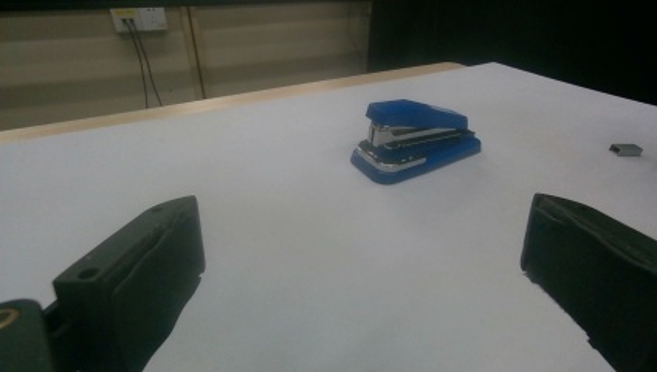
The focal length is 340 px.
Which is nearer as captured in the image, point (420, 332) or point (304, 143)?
point (420, 332)

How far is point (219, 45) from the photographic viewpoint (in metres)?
1.413

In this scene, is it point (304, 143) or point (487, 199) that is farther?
point (304, 143)

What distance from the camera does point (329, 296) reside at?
19.6cm

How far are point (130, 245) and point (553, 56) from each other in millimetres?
997

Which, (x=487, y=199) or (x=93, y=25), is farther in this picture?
(x=93, y=25)

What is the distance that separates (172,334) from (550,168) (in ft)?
1.129

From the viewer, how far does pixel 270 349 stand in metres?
0.169

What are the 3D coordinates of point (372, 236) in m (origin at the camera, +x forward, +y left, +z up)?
(0.238, -0.031, -0.035)

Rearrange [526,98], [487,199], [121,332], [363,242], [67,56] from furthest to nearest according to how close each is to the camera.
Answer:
[67,56] → [526,98] → [487,199] → [363,242] → [121,332]

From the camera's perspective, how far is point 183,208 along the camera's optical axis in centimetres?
7.6

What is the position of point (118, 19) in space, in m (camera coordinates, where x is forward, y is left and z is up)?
(1.164, 0.734, 0.583)

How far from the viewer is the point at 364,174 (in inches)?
11.89

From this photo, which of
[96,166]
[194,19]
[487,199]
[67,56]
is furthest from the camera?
[194,19]

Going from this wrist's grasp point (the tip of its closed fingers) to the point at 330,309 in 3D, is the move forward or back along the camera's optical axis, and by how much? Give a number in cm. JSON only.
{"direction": "forward", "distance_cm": 7.6}

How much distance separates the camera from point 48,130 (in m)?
0.404

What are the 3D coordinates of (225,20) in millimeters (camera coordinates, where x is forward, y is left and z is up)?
(1380, 427, 682)

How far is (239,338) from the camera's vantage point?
0.570ft

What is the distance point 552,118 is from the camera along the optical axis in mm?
422

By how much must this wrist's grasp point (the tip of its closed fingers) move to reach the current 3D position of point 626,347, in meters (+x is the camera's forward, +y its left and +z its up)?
(-0.053, -0.044, -0.022)

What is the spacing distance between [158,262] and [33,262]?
0.214m

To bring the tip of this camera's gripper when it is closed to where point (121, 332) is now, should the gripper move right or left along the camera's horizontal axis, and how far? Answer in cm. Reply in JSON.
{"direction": "left", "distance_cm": 4.3}

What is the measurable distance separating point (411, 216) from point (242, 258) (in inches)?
5.03

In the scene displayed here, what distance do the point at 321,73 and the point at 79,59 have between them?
40.13 inches

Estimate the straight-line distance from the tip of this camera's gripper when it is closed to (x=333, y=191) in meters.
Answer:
0.168

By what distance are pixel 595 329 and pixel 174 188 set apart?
281mm

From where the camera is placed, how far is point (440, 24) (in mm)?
1150
